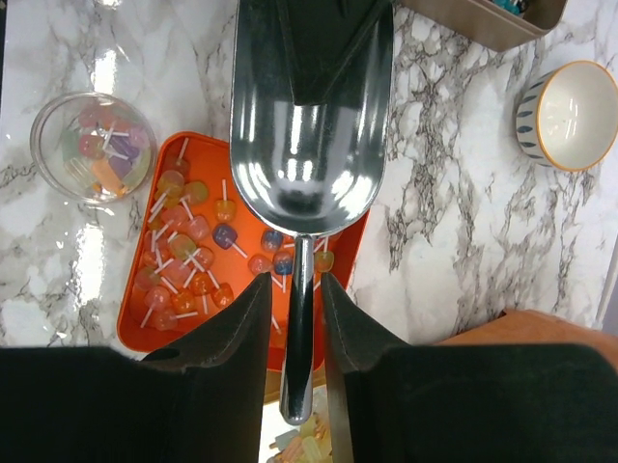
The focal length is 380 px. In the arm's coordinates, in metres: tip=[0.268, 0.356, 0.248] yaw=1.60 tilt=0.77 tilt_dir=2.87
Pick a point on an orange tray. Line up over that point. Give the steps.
Orange tray: at (207, 154)
Going straight down, the gripper lands at: (296, 283)
Gap right in the image ≈ -0.028 m
Gap up in the image ≈ 0.065 m
Image right, in the arm's axes = (cos(yaw), sin(yaw)) = (cos(1.60), sin(1.60)) = (-0.029, 1.000)
Image up, in the arm's axes = (-sin(yaw), cos(yaw)) = (-1.000, -0.029)
Move = gap right * image right + gap up * image up = -0.028 * (-0.029, 1.000) + 0.065 * (-1.000, -0.029) = (-0.064, -0.030) m
New position = tip + move = (0.268, 0.356) + (-0.064, -0.030) = (0.204, 0.326) m
Length of the move = sqrt((-0.064)^2 + (-0.030)^2) = 0.071 m
Already lined up (within 0.02 m)? 0.071 >= 0.02, so no
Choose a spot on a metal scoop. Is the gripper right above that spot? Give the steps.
Metal scoop: at (307, 163)
Going straight down, the gripper lands at: (296, 283)
Gap right in the image ≈ 0.007 m
Gap up in the image ≈ 0.047 m
Image right, in the arm's axes = (cos(yaw), sin(yaw)) = (cos(1.60), sin(1.60)) = (-0.029, 1.000)
Image up, in the arm's axes = (-sin(yaw), cos(yaw)) = (-1.000, -0.029)
Move = gap right * image right + gap up * image up = 0.007 * (-0.029, 1.000) + 0.047 * (-1.000, -0.029) = (-0.047, 0.006) m
New position = tip + move = (0.268, 0.356) + (-0.047, 0.006) = (0.221, 0.362) m
Length of the move = sqrt((-0.047)^2 + 0.006^2) = 0.047 m
Lined up (within 0.02 m)? 0.047 >= 0.02, so no
